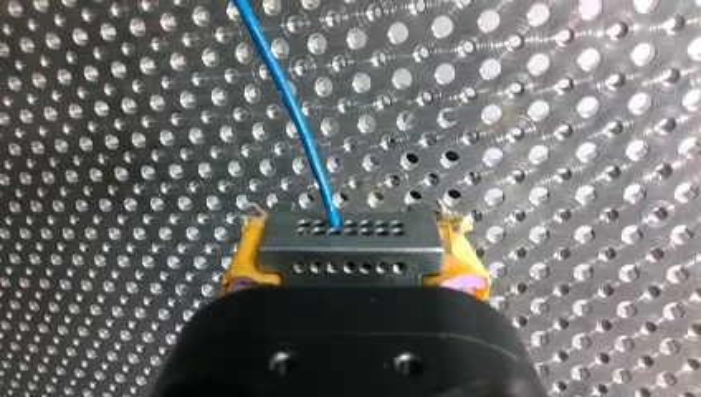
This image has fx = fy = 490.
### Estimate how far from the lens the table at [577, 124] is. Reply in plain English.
From where the picture was taken, the table at [577, 124] is about 22.0 cm away.

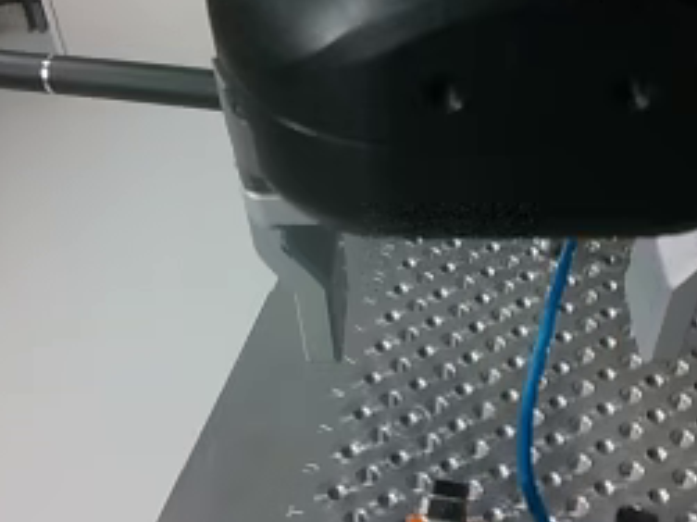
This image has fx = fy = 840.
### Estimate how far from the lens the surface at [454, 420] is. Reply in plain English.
From where the picture was taken, the surface at [454, 420] is about 34.6 cm away.

